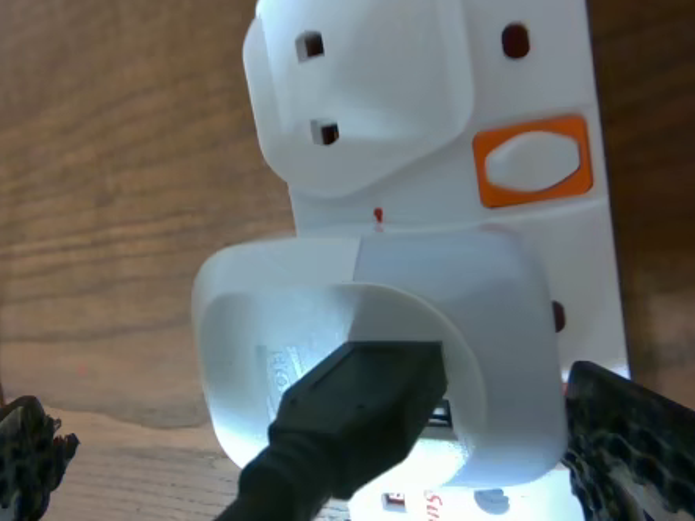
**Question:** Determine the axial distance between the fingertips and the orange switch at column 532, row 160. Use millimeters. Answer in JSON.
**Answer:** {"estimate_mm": 24}

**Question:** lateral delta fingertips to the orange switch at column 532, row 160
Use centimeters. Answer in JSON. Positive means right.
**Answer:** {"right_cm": 4.8}

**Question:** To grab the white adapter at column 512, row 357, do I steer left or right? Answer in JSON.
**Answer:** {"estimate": "right"}

